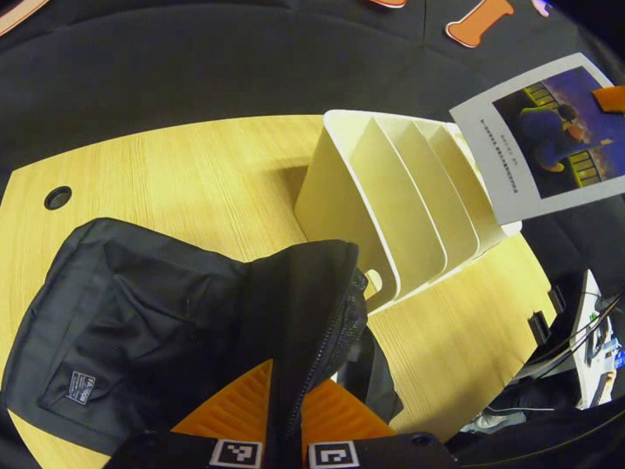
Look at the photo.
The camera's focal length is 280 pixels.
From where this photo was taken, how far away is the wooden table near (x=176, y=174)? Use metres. I'd estimate 0.435 m.
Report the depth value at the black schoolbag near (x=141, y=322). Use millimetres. Roughly 257 mm.
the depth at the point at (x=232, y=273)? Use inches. Somewhere near 12.3 in.
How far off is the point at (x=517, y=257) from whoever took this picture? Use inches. Around 23.2 in.
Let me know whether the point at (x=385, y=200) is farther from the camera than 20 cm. yes
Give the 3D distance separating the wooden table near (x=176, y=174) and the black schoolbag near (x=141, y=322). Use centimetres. About 29.8 cm.
